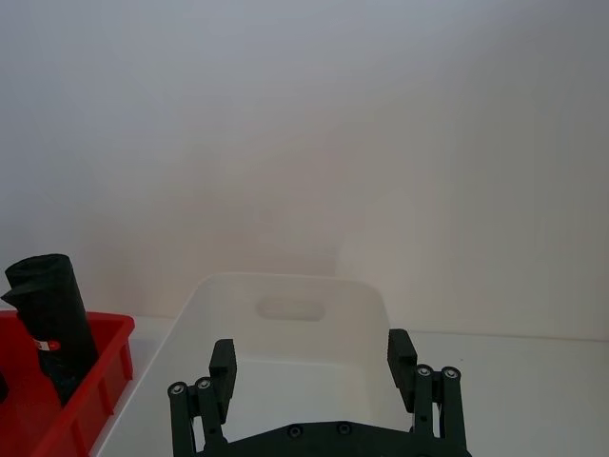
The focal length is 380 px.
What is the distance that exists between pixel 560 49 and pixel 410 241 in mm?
245

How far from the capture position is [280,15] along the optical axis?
0.37 meters

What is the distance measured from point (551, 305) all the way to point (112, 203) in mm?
568

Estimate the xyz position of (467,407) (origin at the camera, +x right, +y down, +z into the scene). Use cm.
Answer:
(17.6, 19.0, 39.7)

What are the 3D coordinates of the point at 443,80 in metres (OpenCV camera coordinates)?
(0.144, -0.152, 0.381)

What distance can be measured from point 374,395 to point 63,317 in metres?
0.29

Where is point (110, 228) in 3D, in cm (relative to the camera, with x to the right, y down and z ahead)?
(-24.2, 0.0, 46.8)

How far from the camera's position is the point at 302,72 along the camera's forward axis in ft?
1.26

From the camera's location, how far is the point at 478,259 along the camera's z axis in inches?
18.06

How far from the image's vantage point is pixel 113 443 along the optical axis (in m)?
0.23

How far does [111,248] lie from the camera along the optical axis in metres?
0.48

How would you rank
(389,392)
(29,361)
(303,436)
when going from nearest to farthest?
(303,436)
(389,392)
(29,361)

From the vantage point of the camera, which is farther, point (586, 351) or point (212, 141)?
point (586, 351)

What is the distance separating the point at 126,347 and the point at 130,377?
0.140ft

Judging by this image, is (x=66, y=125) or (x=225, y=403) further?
(x=66, y=125)

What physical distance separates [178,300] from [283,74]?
0.32 meters

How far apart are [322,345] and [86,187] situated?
33.7 cm

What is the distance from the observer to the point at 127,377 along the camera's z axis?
0.41 metres

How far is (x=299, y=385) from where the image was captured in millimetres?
406

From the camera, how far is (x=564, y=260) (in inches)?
17.86

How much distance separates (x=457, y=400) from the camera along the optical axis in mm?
134

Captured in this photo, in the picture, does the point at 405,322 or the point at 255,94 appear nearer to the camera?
the point at 255,94

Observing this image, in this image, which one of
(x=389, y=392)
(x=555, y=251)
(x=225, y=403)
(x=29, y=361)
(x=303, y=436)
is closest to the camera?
(x=303, y=436)
